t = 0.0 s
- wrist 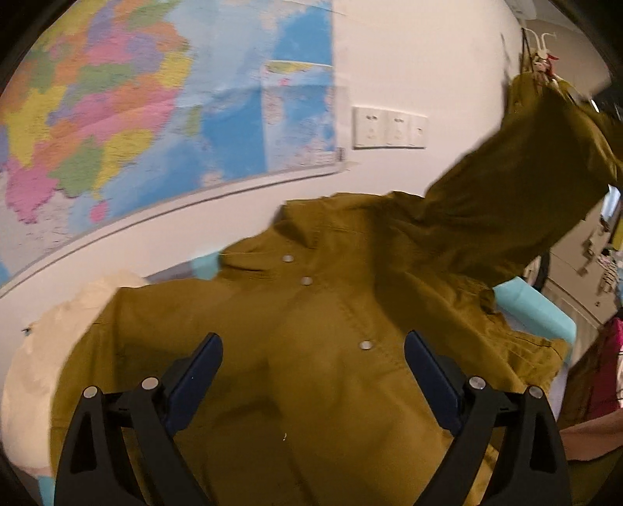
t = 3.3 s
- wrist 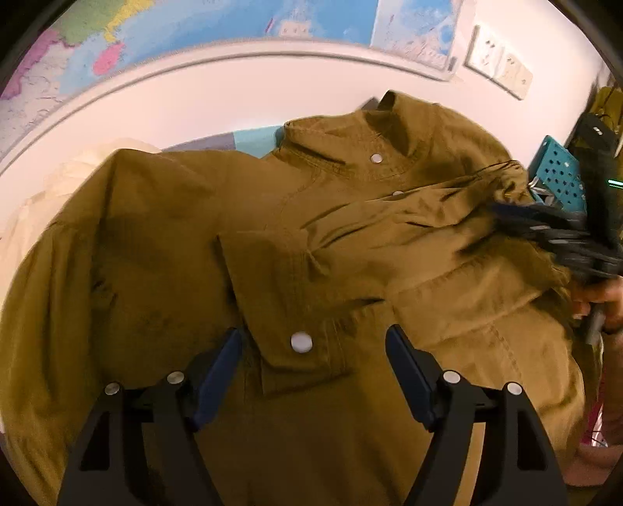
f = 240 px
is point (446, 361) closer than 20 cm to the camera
yep
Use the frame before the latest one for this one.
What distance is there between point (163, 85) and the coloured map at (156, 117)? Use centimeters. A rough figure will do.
5 cm
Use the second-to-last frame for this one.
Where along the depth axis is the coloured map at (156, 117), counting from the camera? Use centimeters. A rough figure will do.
23 cm
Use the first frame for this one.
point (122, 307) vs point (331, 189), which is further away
point (331, 189)
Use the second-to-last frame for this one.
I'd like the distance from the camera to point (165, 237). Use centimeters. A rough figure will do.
33 cm
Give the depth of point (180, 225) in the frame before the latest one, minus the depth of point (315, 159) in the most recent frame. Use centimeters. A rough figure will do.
10 cm
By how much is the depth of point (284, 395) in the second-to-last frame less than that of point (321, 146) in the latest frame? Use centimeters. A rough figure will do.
4 cm
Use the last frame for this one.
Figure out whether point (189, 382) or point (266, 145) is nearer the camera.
point (189, 382)
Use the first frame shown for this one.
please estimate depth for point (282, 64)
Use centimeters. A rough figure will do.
27 cm
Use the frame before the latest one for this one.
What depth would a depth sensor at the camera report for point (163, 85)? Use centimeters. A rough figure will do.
21 cm
